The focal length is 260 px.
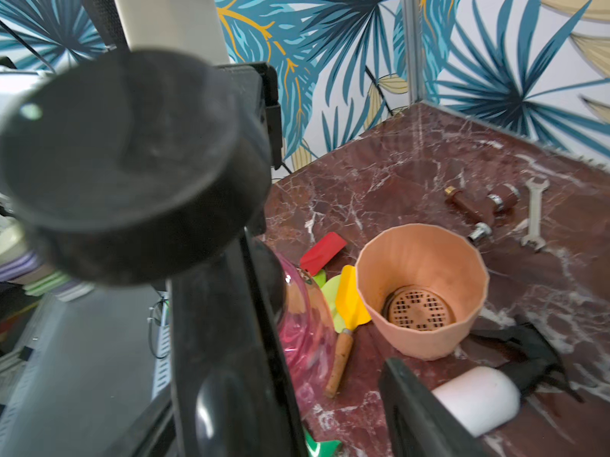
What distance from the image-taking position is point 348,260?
502mm

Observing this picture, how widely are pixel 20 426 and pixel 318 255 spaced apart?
688 mm

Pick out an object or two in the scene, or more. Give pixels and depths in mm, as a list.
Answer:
- metal wrench (534, 213): 428 mm
- orange pot (420, 293): 389 mm
- white spray bottle (475, 399): 277 mm

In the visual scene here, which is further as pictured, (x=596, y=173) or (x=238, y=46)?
(x=238, y=46)

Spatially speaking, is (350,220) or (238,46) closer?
(350,220)

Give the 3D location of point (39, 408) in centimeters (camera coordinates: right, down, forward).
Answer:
(-55.5, 35.1, 51.3)

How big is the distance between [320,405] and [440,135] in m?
0.609

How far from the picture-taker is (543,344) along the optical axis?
302 millimetres

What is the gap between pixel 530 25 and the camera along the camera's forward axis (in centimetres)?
47.1

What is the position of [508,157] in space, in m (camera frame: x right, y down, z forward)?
(0.401, -0.131, 0.526)

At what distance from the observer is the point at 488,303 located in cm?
37.2

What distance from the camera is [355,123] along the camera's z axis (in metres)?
0.821

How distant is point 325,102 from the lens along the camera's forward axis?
75.0 centimetres

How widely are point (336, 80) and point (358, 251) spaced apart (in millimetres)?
485

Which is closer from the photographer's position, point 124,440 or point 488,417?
point 124,440

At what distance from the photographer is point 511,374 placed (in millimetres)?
286

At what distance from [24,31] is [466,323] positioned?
0.891m

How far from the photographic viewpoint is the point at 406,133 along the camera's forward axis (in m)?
0.695
